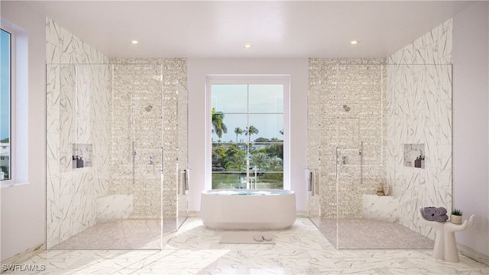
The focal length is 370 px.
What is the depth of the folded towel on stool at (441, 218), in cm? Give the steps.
Opposite edges: (433, 219), (448, 217)
Real span across the line of sight ≈ 16.0 cm
Span in pixels = √((448 - 433)² + (219 - 217)²) = 15 px
Distance from the camera = focal length × real span / span in pixels = 370 × 16.0 / 15 = 394.7 cm
